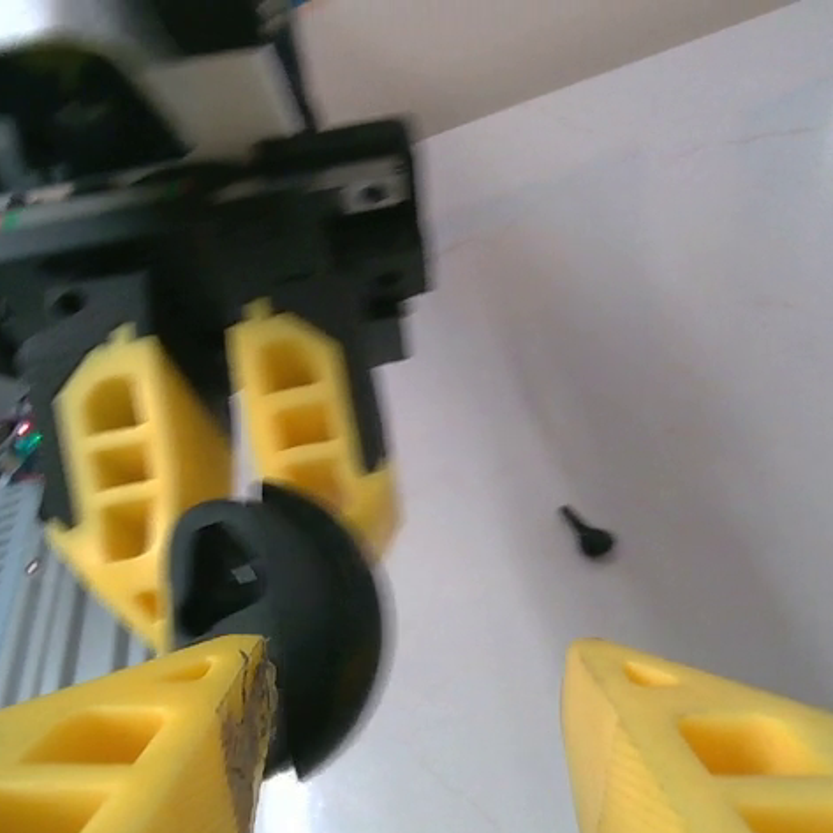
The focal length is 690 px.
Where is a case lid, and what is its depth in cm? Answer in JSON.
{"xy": [287, 626], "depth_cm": 10.0}
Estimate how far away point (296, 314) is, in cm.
13.3
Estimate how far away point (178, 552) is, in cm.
12.2
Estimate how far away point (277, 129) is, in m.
0.141
